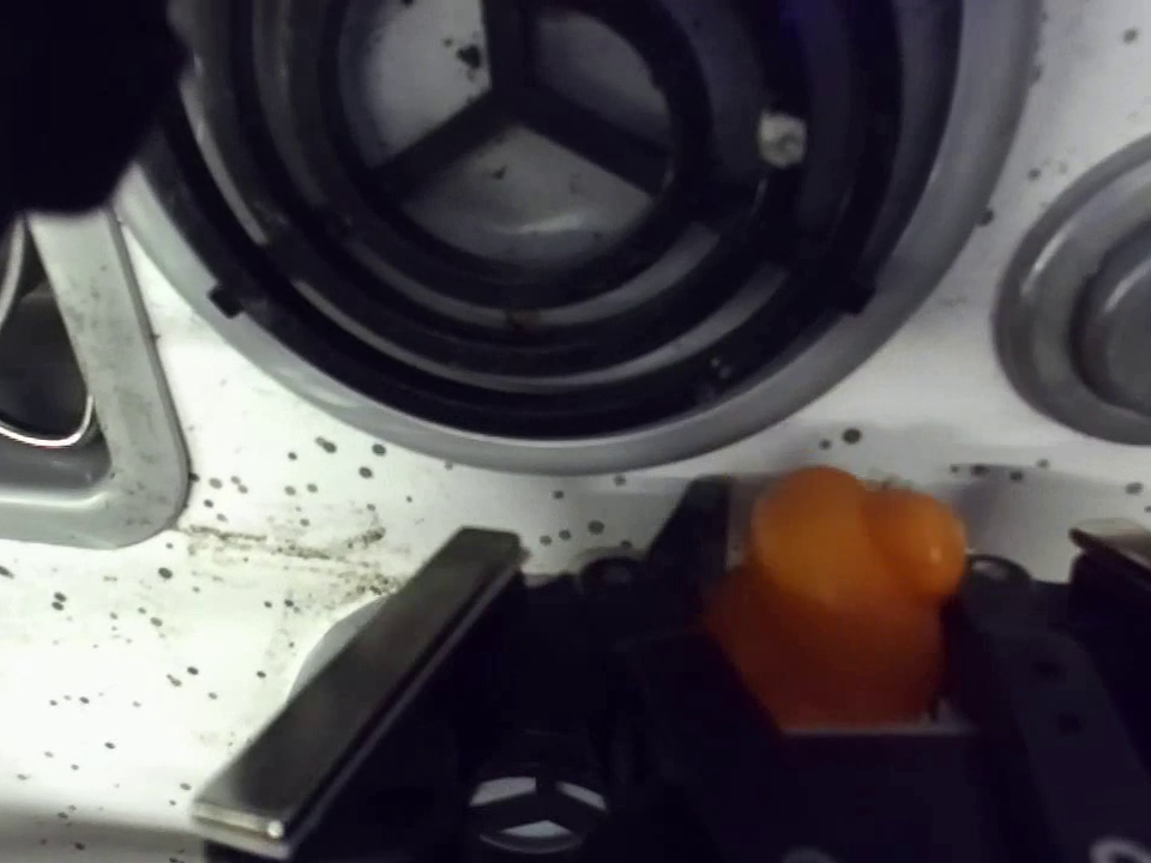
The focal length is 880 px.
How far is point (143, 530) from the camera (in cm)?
19.0
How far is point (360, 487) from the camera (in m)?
0.180
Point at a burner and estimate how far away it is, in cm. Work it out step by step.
Location: (540, 333)
Endpoints: (138, 235), (960, 235)
Size in pixels = 960 - 138 = 822 px
True size ~ 12.5 cm
Depth = focal length * true size / size in pixels = 880 * 12.5 / 822 = 13.4 cm
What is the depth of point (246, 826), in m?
0.080
